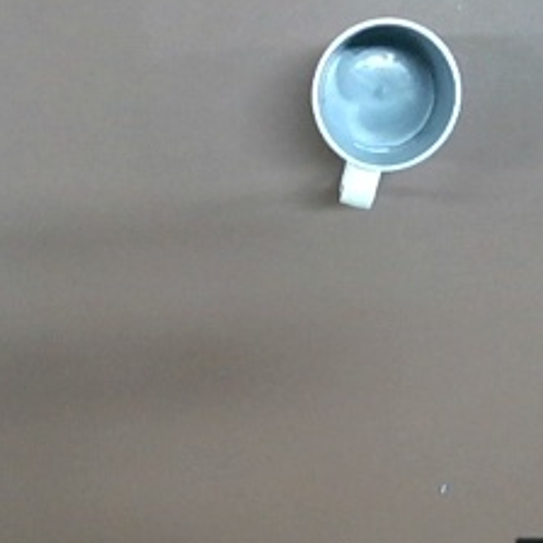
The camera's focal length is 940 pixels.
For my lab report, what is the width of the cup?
91 millimetres wide.
